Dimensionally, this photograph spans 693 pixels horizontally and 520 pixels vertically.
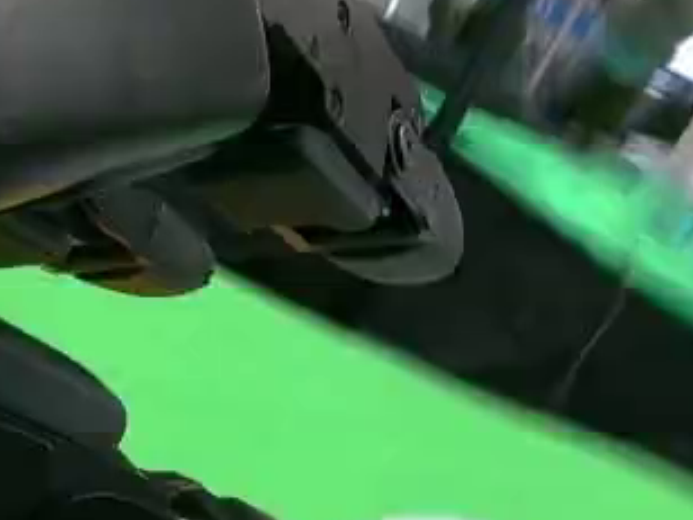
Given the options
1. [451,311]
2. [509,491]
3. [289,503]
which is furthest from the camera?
[451,311]

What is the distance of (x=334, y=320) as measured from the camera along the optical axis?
0.88 metres

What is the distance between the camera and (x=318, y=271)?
0.87 metres

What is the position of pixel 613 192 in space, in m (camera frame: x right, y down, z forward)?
(0.301, -0.075, 1.045)

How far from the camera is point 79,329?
38.1cm

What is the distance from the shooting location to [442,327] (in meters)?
0.89

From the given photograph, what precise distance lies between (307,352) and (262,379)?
63mm

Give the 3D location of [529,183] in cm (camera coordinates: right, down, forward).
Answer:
(17.1, -7.1, 86.4)

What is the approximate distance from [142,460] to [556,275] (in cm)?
62.6

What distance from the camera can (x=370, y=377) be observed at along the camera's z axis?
491 millimetres

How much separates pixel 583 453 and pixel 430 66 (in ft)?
2.18

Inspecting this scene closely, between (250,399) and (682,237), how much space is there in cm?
78.9

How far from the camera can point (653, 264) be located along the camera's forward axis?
87.6 cm

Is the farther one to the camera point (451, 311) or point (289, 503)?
point (451, 311)

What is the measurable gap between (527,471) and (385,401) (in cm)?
8.6

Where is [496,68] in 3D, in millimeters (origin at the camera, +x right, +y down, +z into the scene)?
(129, -165, 806)

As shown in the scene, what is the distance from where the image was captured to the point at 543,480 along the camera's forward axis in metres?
0.48

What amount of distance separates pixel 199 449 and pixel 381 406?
14.3 centimetres

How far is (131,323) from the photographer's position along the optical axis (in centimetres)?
41.1

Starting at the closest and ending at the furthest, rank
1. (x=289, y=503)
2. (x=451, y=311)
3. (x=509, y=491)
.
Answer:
(x=289, y=503) < (x=509, y=491) < (x=451, y=311)

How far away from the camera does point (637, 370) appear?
35.23 inches

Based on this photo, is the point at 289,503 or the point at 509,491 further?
the point at 509,491
